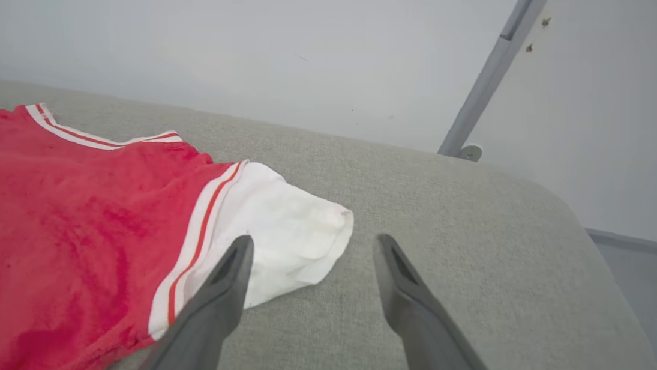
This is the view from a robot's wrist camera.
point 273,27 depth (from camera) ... 41.3 centimeters
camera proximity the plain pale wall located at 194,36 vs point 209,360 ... Point 209,360
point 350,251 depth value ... 23.6 centimeters
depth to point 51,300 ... 15.8 centimeters
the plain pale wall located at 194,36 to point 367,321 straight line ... 44.1 centimeters
